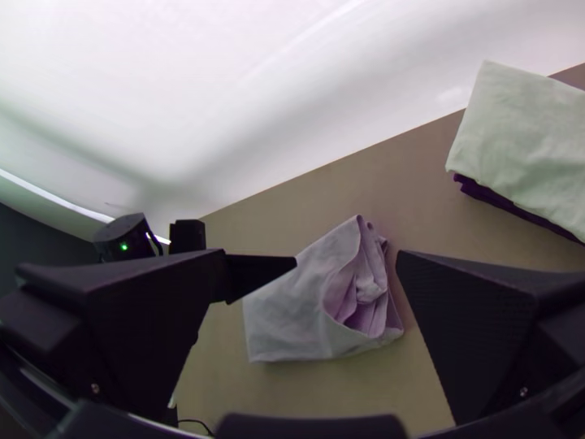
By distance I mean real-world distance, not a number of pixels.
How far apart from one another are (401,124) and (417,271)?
49.6cm

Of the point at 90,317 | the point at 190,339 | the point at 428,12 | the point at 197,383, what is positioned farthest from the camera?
the point at 197,383

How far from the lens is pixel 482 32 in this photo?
0.29m

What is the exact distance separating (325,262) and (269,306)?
0.472 feet

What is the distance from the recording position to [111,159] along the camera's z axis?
64.2cm

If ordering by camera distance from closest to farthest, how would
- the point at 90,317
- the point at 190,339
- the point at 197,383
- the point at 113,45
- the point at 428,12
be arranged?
1. the point at 90,317
2. the point at 190,339
3. the point at 428,12
4. the point at 113,45
5. the point at 197,383

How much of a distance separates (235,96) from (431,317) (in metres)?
0.48

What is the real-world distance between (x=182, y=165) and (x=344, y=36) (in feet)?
1.68

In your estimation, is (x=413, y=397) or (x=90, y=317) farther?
(x=413, y=397)

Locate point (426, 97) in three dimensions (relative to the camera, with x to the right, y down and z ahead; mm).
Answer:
(246, -220, 433)

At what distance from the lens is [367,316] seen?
1.223 ft

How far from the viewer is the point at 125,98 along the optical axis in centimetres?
44.6

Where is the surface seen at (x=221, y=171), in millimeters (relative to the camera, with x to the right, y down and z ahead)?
(-186, -120, 702)

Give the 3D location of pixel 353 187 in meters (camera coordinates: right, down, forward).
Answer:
(0.109, -0.057, 0.493)

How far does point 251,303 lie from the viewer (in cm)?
53.2

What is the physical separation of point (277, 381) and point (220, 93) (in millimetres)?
555

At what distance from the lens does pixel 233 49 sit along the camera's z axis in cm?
36.6

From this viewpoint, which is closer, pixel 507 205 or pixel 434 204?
pixel 507 205

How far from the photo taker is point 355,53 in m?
0.37

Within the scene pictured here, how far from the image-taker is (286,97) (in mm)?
467

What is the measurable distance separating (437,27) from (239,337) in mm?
712

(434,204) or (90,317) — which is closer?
(90,317)

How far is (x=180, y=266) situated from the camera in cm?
7.8
